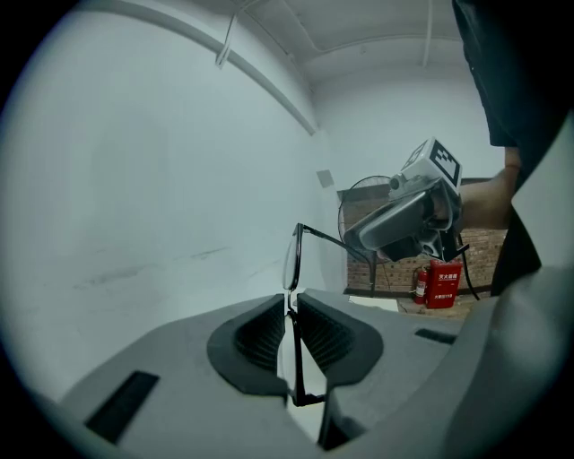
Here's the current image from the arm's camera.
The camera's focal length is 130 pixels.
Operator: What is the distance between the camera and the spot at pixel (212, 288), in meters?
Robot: approx. 0.438 meters
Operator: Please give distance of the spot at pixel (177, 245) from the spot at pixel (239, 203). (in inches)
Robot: approx. 12.1 inches
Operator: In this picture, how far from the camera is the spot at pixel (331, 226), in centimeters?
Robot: approx. 157.2 centimeters
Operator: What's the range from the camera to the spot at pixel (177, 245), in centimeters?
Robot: approx. 35.3 centimeters
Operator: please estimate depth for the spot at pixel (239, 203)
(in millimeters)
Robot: approx. 575 millimeters
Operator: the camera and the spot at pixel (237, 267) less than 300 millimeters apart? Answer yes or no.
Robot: no
